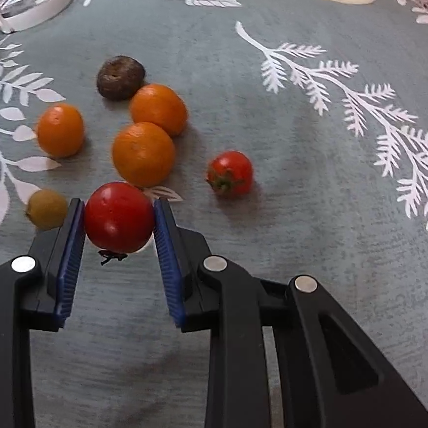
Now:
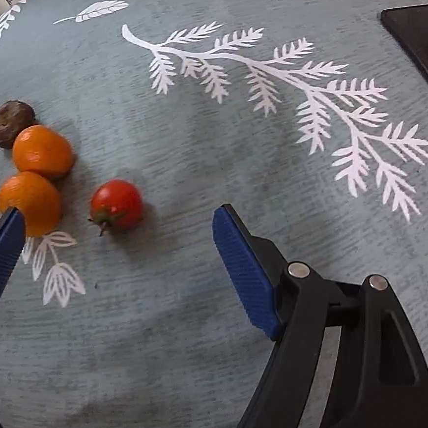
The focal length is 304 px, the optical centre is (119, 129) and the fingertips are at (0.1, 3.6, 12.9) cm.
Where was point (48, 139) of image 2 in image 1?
[174, 100]
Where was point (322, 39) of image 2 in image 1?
[402, 90]
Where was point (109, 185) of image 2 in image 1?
[229, 155]
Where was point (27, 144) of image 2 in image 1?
[154, 98]
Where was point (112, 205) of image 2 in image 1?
[233, 172]
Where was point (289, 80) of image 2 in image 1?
[374, 114]
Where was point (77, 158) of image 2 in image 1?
[187, 125]
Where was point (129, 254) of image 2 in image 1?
[231, 220]
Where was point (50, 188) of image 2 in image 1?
[171, 144]
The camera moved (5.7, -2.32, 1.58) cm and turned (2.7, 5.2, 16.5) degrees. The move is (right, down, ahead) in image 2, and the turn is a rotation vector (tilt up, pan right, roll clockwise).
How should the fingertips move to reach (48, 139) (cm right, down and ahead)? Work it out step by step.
Match in image 1: (174, 100)
Lens distortion: small
Corrected for the turn = (174, 100) rotated by (-2.7, -5.2, -16.5) degrees = (138, 104)
Shift in x = 138 - 48 = 90 px
Pixels from centre = 138 - 119 = 19 px
Depth = (focal length * move right - pixels from centre * move ahead) / shift = (304 * 5.7 - 19 * 1.58) / 90 = (1732.8 - 30.02) / 90 = 1702.78 / 90 = 18.9 cm
Right of the camera = (x - centre x) * depth / focal length = (48 - 119) * 18.9 / 304 = -4.4 cm
Down from the camera = (y - centre y) * depth / focal length = (139 - 129) * 18.9 / 304 = 0.6 cm
From the fingertips = (right, down, depth) - fingertips = (-4.4, 0.6, 18.9) - (0.1, 3.6, 12.9) = (-4.5, -3.0, 6.0) cm
Between the fingers? no
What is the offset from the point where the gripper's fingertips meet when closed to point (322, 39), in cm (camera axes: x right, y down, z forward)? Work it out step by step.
Match in image 1: (402, 90)
Lens distortion: too large to triangulate
Estimated depth: about 17.5 cm
Right of the camera: about 14.6 cm
Down from the camera: about -6.4 cm
From the fingertips = (right, down, depth) - fingertips = (14.6, -6.4, 17.5) - (0.1, 3.6, 12.9) = (14.5, -10.0, 4.6) cm
Between the fingers? no
